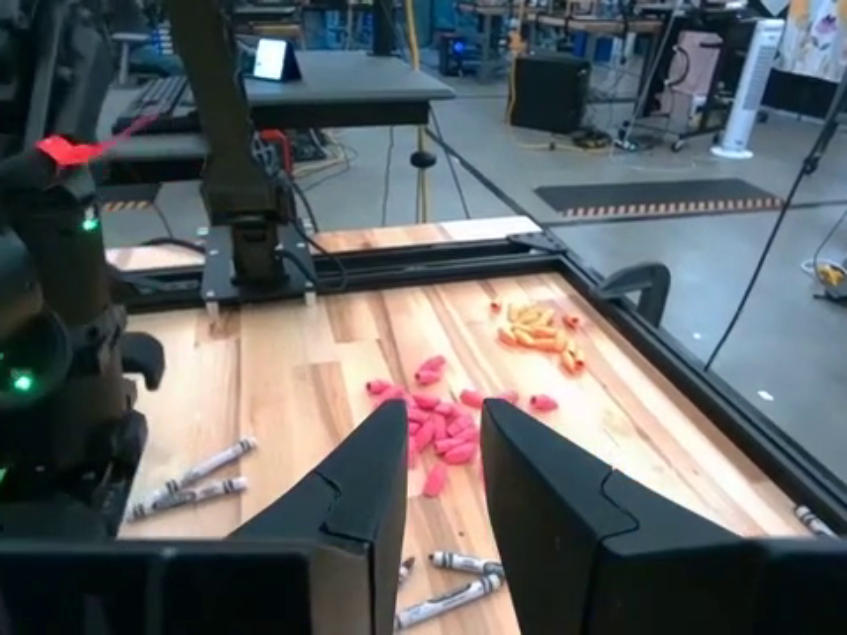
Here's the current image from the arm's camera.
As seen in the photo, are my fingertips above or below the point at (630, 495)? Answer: above
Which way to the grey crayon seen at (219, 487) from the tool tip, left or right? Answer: left
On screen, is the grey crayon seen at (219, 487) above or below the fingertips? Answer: below
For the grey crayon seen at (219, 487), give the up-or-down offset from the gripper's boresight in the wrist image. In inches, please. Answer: down 7.8 inches
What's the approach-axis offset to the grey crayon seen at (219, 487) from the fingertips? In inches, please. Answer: approximately 9.6 inches
